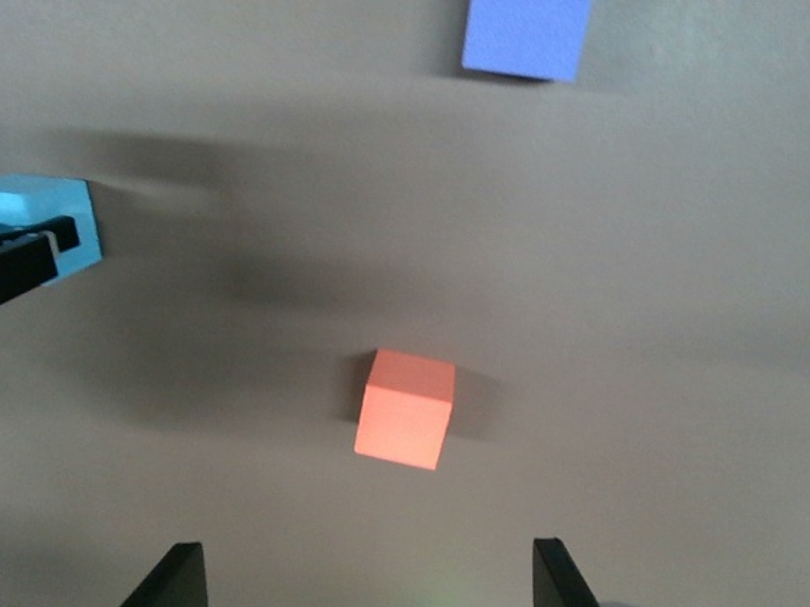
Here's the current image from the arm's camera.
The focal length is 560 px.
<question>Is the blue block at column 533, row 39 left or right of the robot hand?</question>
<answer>Right.</answer>
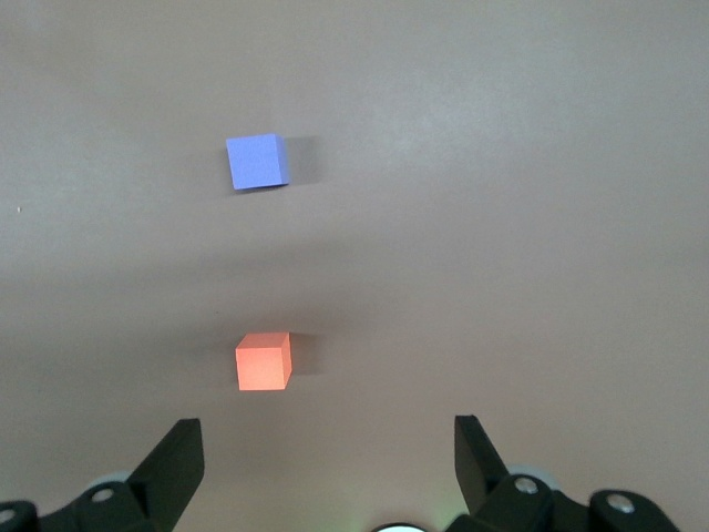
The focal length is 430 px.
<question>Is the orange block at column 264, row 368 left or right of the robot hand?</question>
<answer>Left.</answer>
